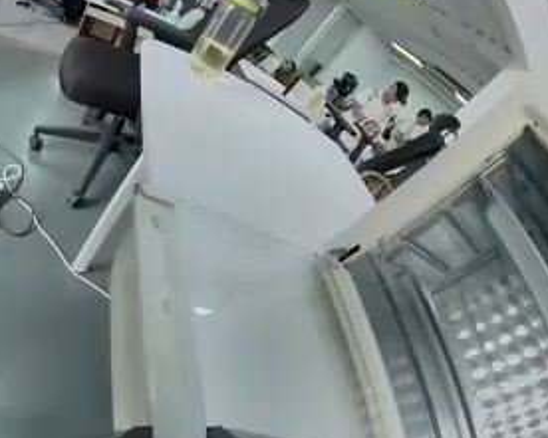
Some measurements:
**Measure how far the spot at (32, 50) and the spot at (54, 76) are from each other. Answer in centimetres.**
~42.9cm

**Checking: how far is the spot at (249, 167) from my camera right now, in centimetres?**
~40.2cm

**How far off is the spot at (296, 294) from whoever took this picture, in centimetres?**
~28.4cm

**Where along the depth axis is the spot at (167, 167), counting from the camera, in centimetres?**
~28.6cm

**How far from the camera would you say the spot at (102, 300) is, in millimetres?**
~843mm

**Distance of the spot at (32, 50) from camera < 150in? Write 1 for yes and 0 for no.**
1

